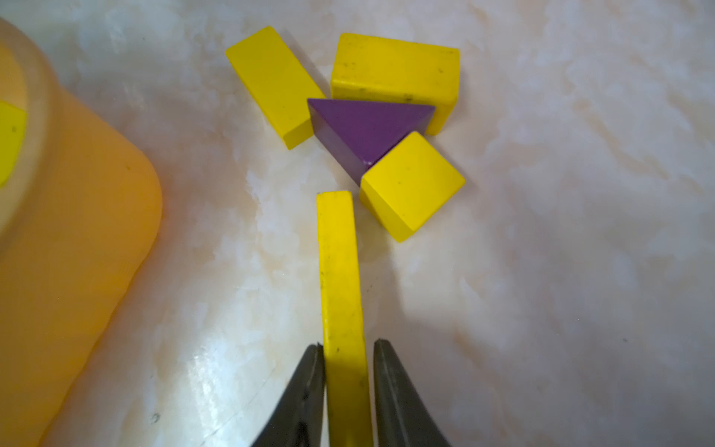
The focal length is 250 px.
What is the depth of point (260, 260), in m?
0.122
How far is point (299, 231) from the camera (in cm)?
12.5
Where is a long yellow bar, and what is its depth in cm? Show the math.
Location: (343, 331)
Endpoints: (323, 321), (362, 318)
Apparent size = sqrt((362 - 323)^2 + (321 - 318)^2) = 39 px
Actual size ≈ 1.4 cm
Depth = focal length * actual size / apparent size = 250 * 1.4 / 39 = 9.0 cm
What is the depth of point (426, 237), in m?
0.124
